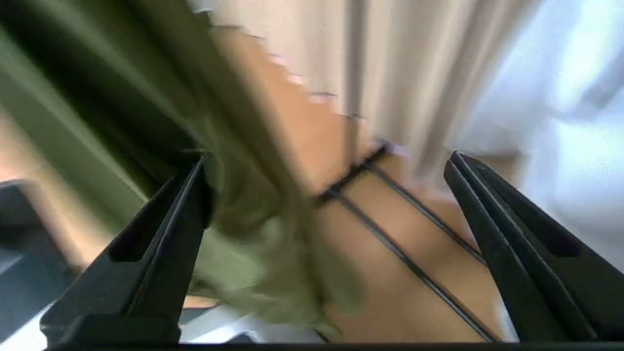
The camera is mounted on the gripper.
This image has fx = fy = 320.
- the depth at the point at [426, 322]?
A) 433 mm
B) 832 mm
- B) 832 mm
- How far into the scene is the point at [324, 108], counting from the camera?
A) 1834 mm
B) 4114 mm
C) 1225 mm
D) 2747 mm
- C) 1225 mm
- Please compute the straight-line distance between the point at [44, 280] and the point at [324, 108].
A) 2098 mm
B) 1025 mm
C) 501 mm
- B) 1025 mm
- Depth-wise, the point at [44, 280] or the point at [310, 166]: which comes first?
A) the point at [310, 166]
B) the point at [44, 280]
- B) the point at [44, 280]
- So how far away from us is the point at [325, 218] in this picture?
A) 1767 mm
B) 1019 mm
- B) 1019 mm
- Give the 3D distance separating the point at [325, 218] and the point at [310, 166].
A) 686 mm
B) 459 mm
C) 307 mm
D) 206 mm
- D) 206 mm
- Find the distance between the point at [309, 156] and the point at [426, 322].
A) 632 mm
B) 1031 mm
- A) 632 mm
